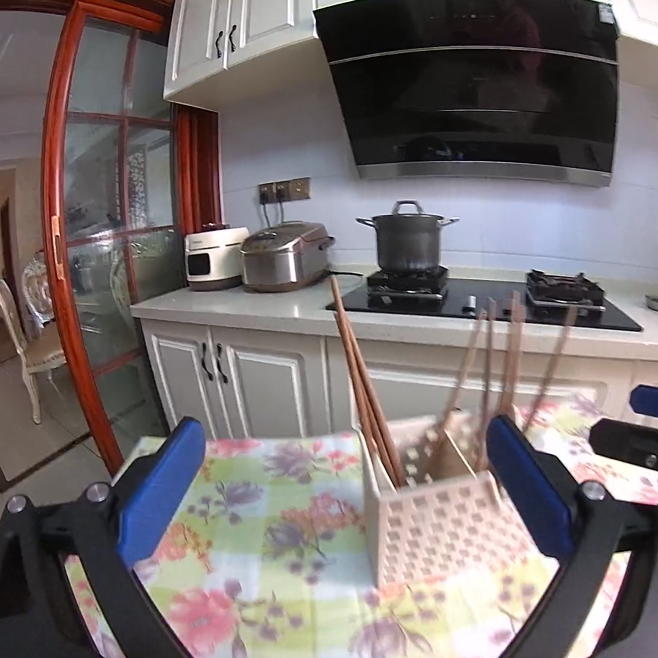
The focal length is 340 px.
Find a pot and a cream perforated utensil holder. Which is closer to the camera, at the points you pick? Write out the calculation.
Pot: at (407, 240), depth ~ 89.0 cm
Cream perforated utensil holder: at (425, 530), depth ~ 22.1 cm
Depths: 22.1 < 89.0
Closer: cream perforated utensil holder
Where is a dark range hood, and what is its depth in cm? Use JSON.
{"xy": [481, 83], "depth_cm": 76.4}
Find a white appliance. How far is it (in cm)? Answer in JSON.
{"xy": [213, 260], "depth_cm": 115.8}
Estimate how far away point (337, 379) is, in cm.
84.9
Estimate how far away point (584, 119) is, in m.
0.70
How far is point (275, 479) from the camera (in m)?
0.41
